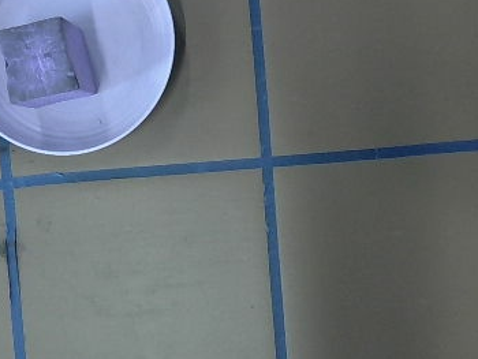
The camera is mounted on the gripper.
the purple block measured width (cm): 7.3
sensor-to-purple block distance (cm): 52.2
